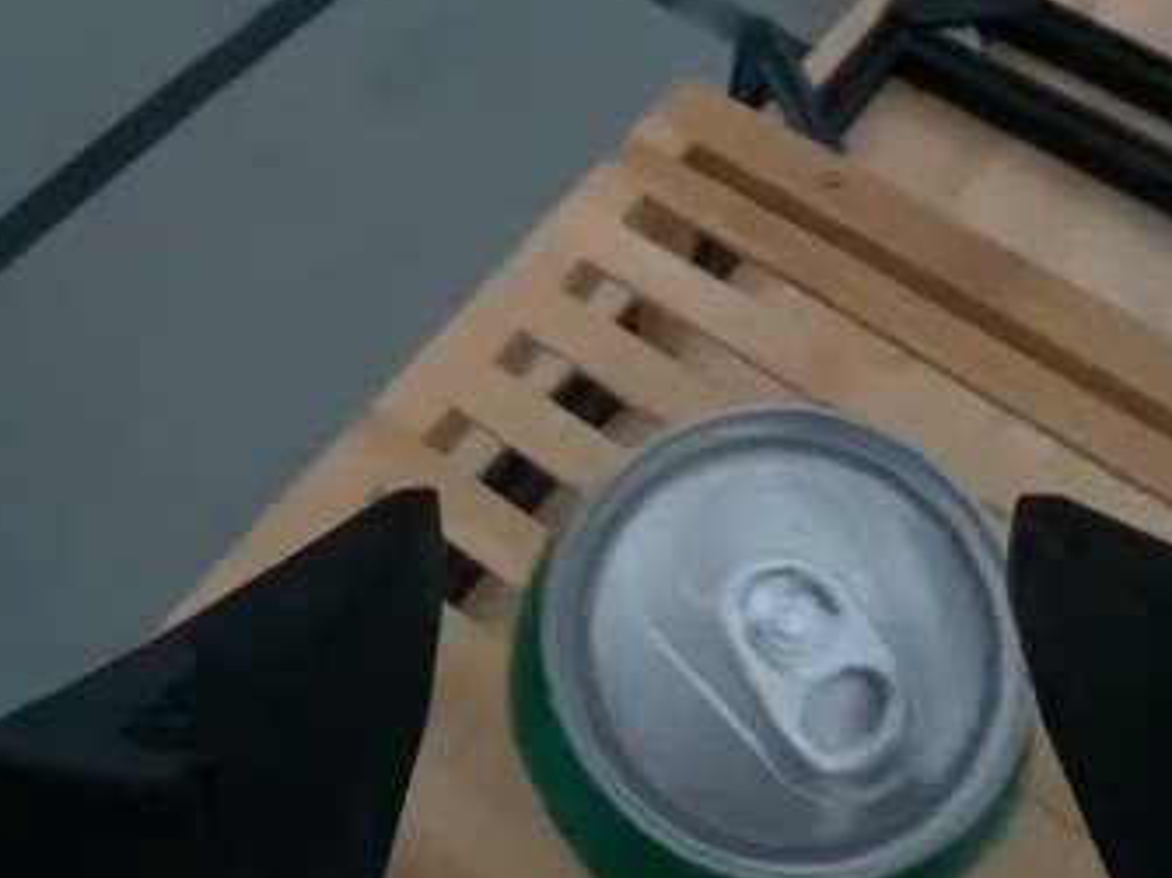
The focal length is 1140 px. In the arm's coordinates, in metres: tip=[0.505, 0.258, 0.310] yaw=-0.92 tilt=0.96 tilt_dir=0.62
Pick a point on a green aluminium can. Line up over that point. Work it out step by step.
Green aluminium can: pixel (771, 697)
Spot straight below the gripper: (738, 633)
Error right in the picture ≈ 0.003 m
Error up in the picture ≈ -0.007 m
Picture right, in the arm's axes = (cos(yaw), sin(yaw)) = (cos(-0.92), sin(-0.92)) = (0.606, -0.796)
Picture up, in the arm's axes = (-sin(yaw), cos(yaw)) = (0.796, 0.606)
Move = error right × picture right + error up × picture up = 0.003 × (0.606, -0.796) + (-0.007) × (0.796, 0.606) = (-0.004, -0.007) m
Target = tip + move = (0.505, 0.258) + (-0.004, -0.007) = (0.501, 0.251) m
Length of the move = √((-0.004)² + (-0.007)²) = 0.008 m
Lined up already (within 0.02 m)? 0.008 < 0.02, so yes
